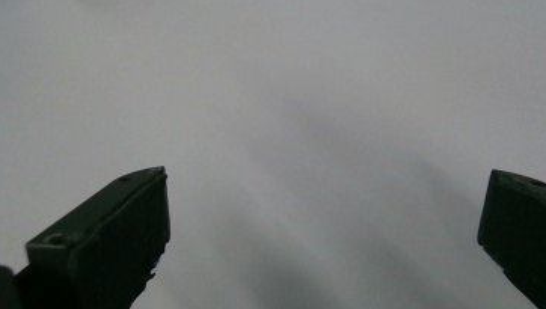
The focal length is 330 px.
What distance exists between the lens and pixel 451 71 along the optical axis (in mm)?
161

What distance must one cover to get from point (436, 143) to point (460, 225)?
0.123ft

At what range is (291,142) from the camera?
0.153 metres

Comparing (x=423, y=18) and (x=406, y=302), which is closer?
(x=406, y=302)

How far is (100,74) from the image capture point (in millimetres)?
197

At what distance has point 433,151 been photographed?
0.140m

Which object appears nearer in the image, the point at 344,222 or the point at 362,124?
the point at 344,222

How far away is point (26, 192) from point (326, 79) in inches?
6.17

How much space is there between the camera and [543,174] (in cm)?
12.7

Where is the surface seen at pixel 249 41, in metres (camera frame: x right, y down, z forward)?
(-0.013, -0.066, 0.193)

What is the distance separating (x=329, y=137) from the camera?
0.497ft

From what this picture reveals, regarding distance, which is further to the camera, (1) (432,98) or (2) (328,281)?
(1) (432,98)

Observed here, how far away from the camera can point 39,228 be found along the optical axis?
0.150 m

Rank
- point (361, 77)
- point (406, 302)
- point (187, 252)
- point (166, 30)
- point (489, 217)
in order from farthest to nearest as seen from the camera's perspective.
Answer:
point (166, 30)
point (361, 77)
point (187, 252)
point (406, 302)
point (489, 217)

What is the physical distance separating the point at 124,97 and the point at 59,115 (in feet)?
0.119

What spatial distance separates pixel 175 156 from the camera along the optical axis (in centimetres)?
15.9

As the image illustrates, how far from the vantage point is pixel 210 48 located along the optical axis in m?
0.194

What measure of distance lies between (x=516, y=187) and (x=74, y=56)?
235 millimetres

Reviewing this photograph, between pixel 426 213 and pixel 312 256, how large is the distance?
0.159 feet

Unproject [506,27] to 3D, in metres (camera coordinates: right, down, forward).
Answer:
(0.127, -0.069, 0.170)

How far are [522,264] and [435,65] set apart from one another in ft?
0.390

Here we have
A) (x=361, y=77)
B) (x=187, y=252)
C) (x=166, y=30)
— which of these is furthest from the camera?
(x=166, y=30)

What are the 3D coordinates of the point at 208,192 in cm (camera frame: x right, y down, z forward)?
(-2.8, 1.7, 14.7)
